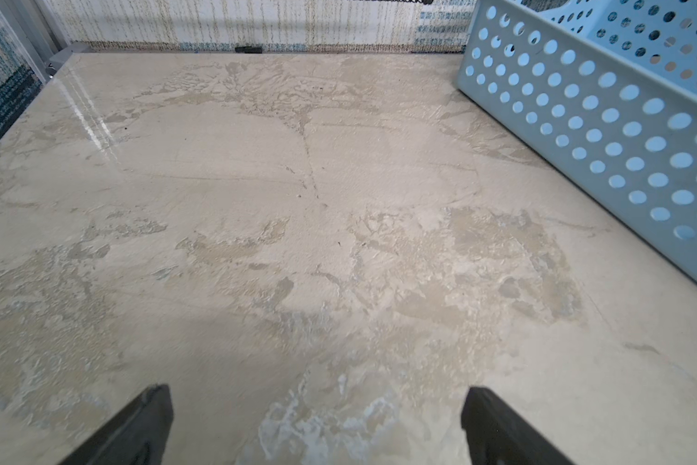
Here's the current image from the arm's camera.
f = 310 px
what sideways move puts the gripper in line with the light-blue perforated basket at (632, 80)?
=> right by 0.189 m
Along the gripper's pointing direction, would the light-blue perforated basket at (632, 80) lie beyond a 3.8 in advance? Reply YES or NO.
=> YES
